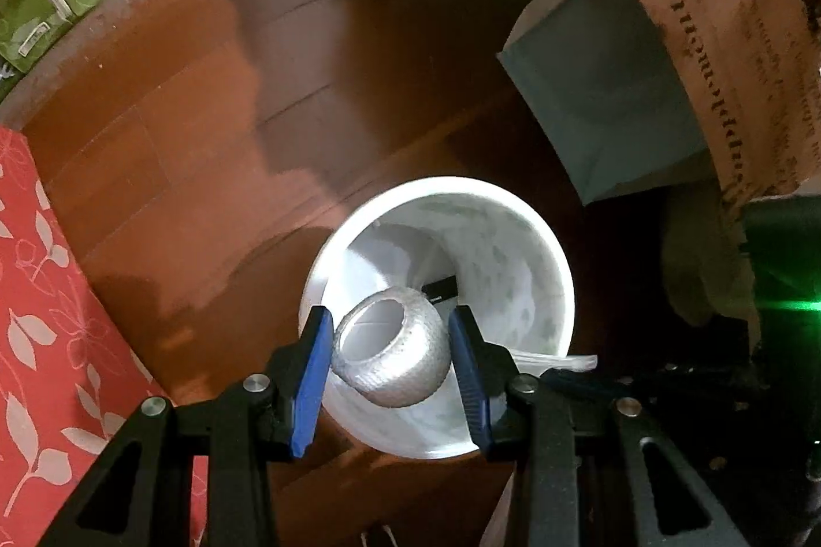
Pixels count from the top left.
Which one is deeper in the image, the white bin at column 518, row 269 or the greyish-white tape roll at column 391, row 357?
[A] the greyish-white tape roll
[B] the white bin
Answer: [B]
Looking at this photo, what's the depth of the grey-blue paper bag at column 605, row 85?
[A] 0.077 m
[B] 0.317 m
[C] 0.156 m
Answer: [B]
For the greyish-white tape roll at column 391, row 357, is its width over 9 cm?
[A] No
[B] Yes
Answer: [A]
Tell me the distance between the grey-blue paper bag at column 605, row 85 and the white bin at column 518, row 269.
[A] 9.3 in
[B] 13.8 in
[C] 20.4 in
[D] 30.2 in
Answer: [A]
